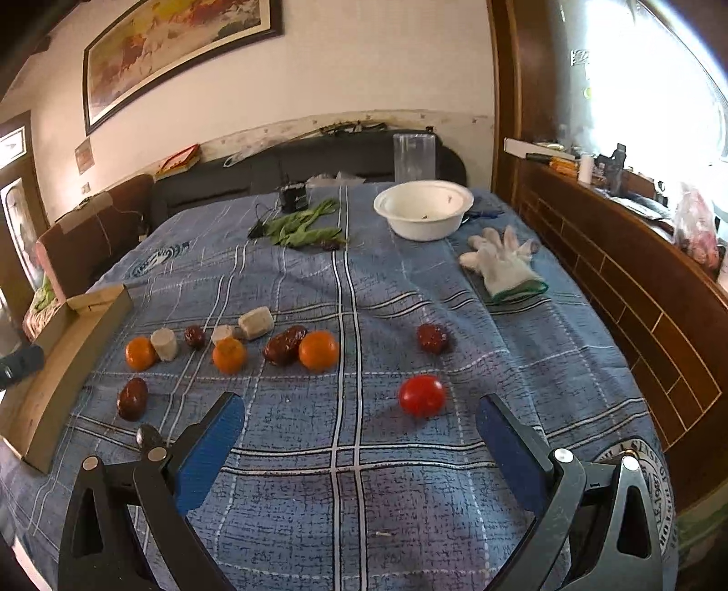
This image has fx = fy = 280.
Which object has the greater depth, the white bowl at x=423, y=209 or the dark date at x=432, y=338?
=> The white bowl
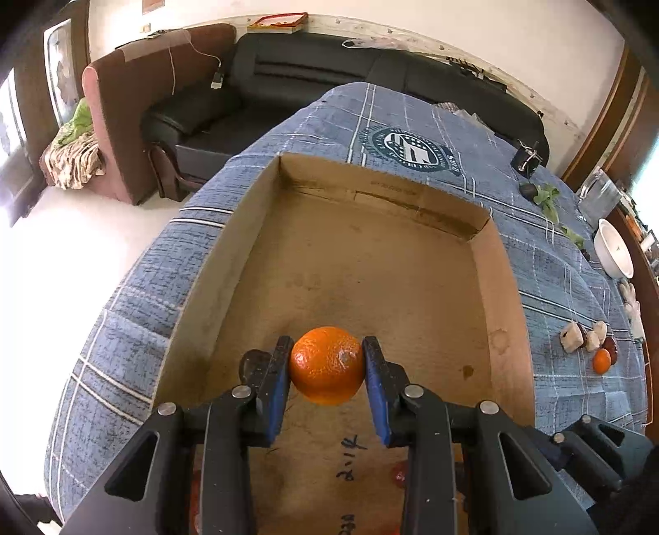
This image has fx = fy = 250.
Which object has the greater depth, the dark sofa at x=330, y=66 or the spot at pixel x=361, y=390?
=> The dark sofa at x=330, y=66
